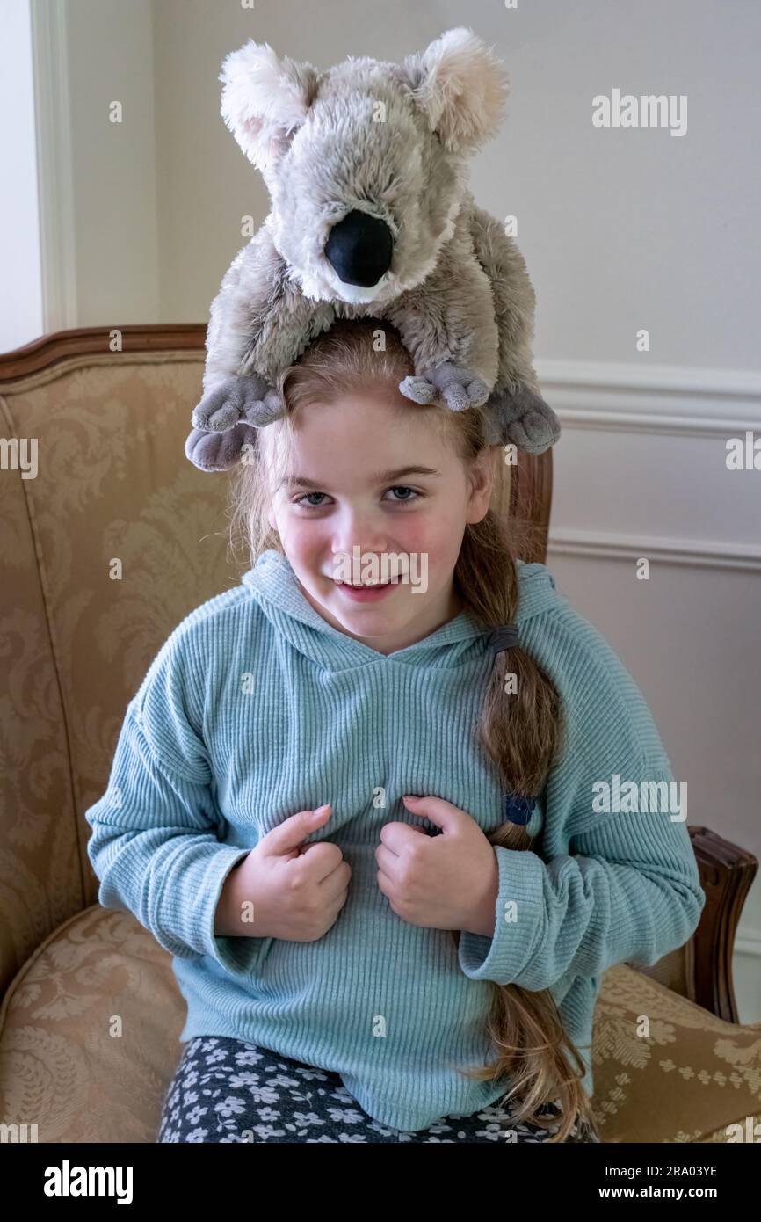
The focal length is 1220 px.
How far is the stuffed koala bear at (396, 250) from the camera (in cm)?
96.3
